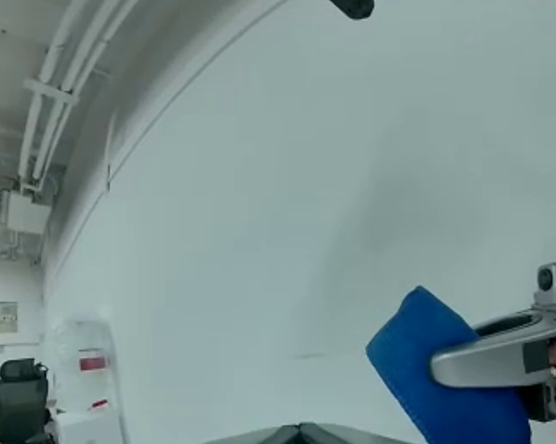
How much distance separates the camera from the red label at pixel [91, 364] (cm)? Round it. Roughly 94 cm.
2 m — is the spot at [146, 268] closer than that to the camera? Yes.
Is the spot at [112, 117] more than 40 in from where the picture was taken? Yes.
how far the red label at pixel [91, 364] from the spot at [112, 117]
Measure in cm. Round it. Roughly 179 cm.
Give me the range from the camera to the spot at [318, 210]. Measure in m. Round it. Roughly 0.51 m.
